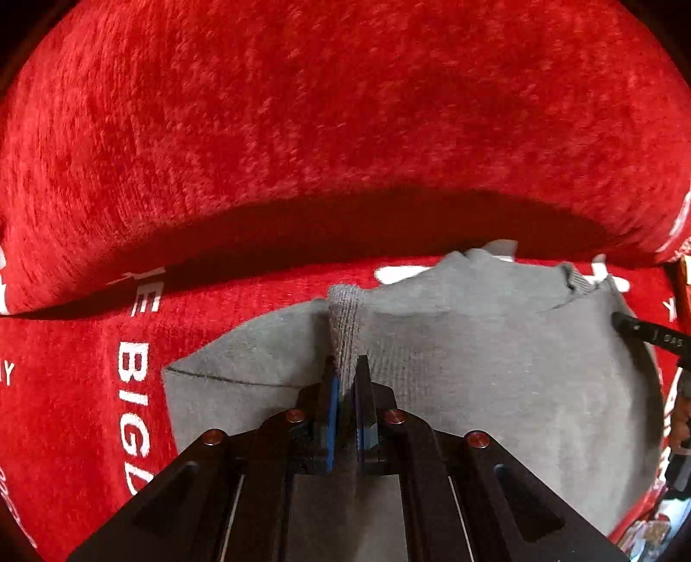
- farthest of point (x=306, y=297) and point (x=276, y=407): point (x=306, y=297)
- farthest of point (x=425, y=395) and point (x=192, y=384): point (x=425, y=395)
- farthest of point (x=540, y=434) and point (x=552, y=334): point (x=552, y=334)
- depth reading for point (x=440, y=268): 16.1 centimetres
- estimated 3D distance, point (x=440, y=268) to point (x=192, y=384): 15.6 centimetres
